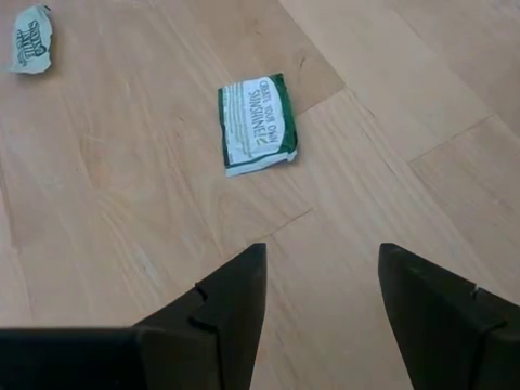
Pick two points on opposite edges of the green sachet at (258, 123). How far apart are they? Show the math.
Physical span ≈ 3.7 cm
Opposite edges: (222, 131), (294, 117)
Apparent span = √((294 - 222)² + (131 - 117)²) = 73 px
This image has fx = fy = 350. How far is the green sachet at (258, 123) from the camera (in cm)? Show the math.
Distance from the camera = focal length × physical span / apparent span = 350 × 3.7 / 73 = 17.7 cm
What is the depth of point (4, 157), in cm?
20.1
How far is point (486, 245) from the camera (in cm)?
13.9
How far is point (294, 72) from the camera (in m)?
0.184
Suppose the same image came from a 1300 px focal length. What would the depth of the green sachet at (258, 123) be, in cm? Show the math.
Distance from the camera = focal length × physical span / apparent span = 1300 × 3.7 / 73 = 65.9 cm
